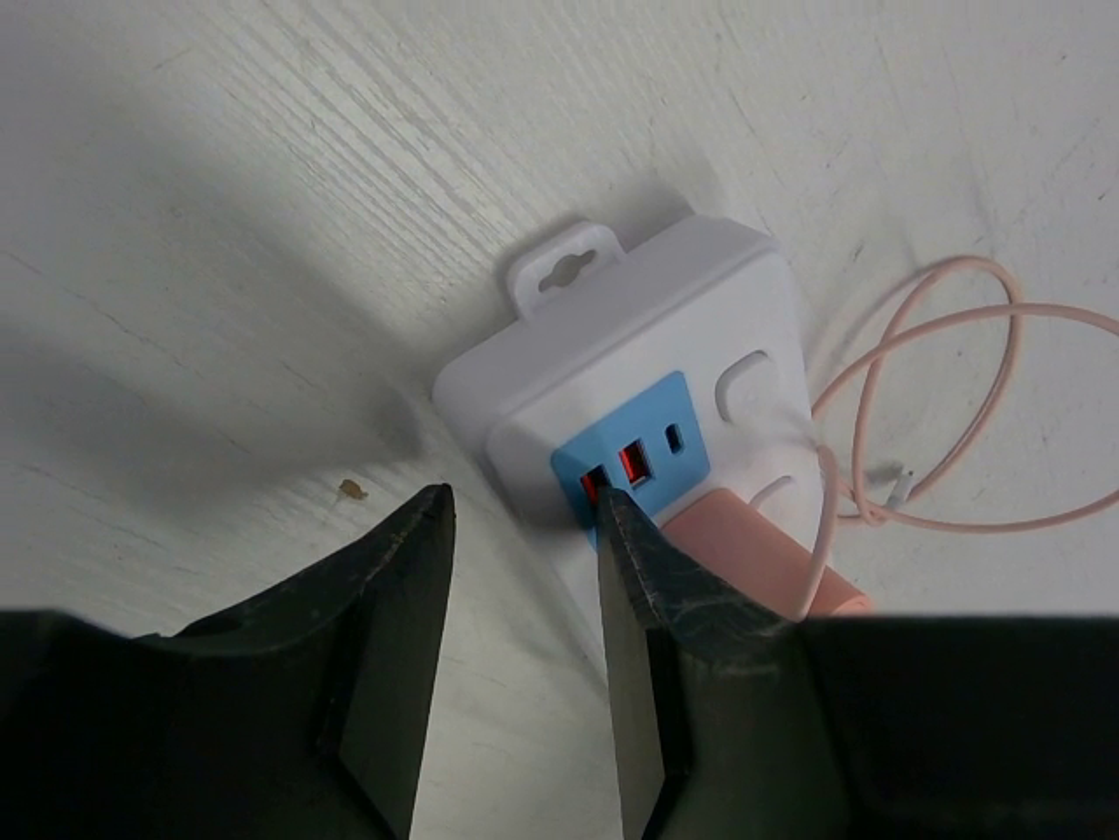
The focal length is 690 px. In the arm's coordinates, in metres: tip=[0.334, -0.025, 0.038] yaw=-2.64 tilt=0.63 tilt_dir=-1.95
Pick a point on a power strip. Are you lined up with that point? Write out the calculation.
Power strip: at (647, 377)
Where the gripper would land, going straight down: (521, 503)
Error right in the image ~ 0.025 m
Error up in the image ~ 0.027 m
Image right, in the arm's axes = (cos(yaw), sin(yaw)) = (cos(-2.64), sin(-2.64)) = (-0.877, -0.481)
Image up, in the arm's axes = (-sin(yaw), cos(yaw)) = (0.481, -0.877)
Move = error right * image right + error up * image up = 0.025 * (-0.877, -0.481) + 0.027 * (0.481, -0.877) = (-0.009, -0.036) m
New position = tip + move = (0.334, -0.025) + (-0.009, -0.036) = (0.325, -0.061) m
Distance to move = sqrt((-0.009)**2 + (-0.036)**2) = 0.037 m
Lined up (within 0.02 m)? 0.037 >= 0.02, so no
